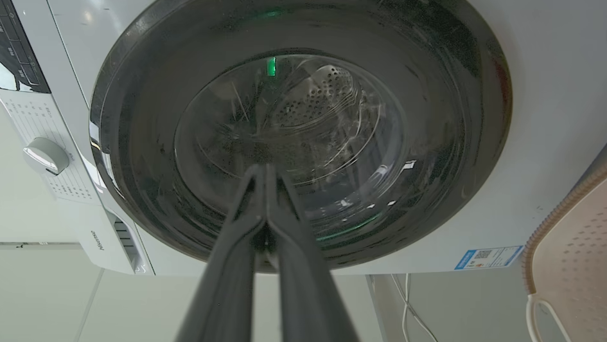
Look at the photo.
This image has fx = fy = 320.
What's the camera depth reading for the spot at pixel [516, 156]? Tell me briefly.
Looks like 476 mm.
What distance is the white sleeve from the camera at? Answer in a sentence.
I can't spot any white sleeve.
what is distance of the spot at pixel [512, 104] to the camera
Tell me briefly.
About 383 mm from the camera.
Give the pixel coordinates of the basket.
[592, 236]
